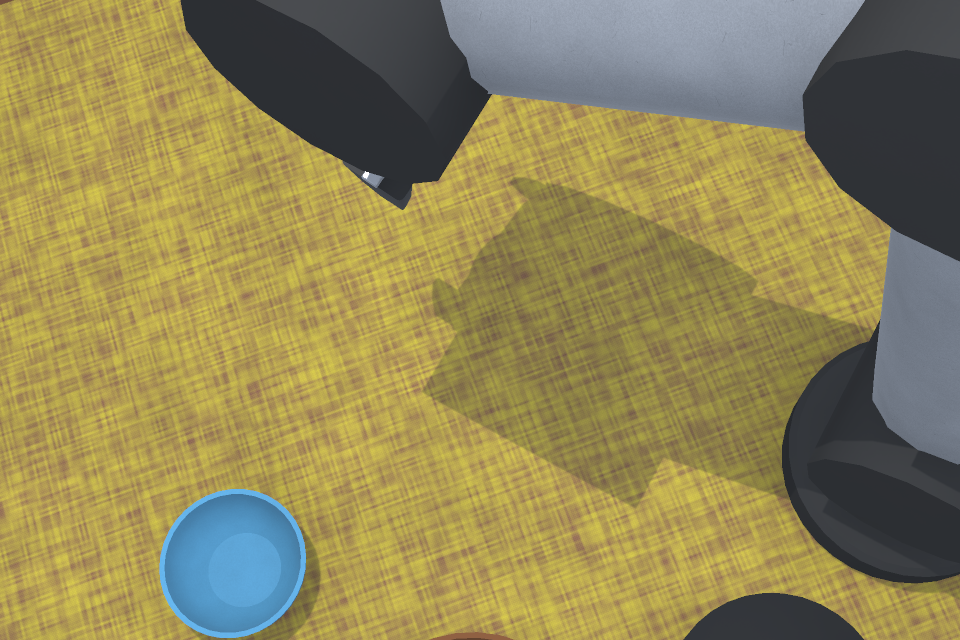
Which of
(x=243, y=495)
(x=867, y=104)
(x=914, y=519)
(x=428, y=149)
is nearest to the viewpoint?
(x=867, y=104)

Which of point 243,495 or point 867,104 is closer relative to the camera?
point 867,104

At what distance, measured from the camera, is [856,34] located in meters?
0.350

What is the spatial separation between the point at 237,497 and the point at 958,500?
398 mm

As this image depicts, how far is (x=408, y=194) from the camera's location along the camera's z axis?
2.161ft

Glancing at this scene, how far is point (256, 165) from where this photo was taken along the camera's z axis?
881mm

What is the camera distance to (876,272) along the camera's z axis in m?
0.830

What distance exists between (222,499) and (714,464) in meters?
0.291

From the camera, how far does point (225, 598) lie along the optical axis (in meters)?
0.788

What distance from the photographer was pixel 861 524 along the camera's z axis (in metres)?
0.747

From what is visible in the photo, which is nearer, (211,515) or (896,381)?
(896,381)

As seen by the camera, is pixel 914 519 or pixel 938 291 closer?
pixel 938 291

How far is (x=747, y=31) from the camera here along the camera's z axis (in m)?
0.382

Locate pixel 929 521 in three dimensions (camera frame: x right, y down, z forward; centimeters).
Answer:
(22.0, 9.9, 65.8)

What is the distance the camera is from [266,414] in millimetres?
827

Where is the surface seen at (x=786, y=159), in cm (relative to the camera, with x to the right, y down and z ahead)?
(19.6, -10.3, 85.8)

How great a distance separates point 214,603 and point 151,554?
52mm

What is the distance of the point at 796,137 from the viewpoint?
86.2 centimetres

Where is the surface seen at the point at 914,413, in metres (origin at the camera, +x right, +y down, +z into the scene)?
(0.192, 0.041, 0.594)

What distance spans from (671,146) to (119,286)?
0.366 meters

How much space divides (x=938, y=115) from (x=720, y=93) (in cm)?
7.4

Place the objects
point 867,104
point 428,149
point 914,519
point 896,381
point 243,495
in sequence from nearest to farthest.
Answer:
point 867,104, point 428,149, point 896,381, point 914,519, point 243,495

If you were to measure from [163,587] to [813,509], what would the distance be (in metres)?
0.370
